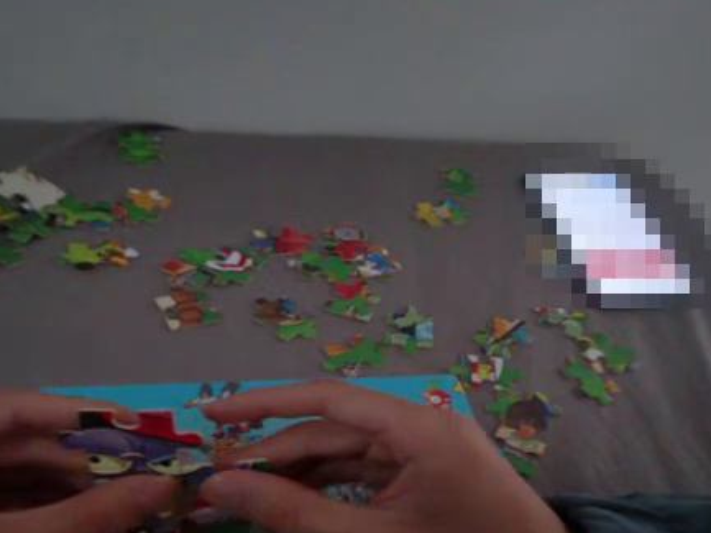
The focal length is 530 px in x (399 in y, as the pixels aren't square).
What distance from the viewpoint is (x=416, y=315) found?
318 millimetres

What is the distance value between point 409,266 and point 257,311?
0.357 ft

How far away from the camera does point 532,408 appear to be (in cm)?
27.8

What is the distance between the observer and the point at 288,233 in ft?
1.158

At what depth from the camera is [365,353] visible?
0.288 meters

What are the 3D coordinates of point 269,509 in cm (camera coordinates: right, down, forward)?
(-2.5, 9.2, 13.2)

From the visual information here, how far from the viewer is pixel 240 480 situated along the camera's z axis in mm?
137

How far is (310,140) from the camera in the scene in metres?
0.434

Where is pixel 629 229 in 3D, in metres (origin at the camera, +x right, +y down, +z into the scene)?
(0.206, -0.031, 0.448)

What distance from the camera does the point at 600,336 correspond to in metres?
0.338

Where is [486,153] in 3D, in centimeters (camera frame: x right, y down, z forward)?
(9.8, -10.7, 47.0)

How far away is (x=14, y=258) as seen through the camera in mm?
285

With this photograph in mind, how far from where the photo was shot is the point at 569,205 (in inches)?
17.38
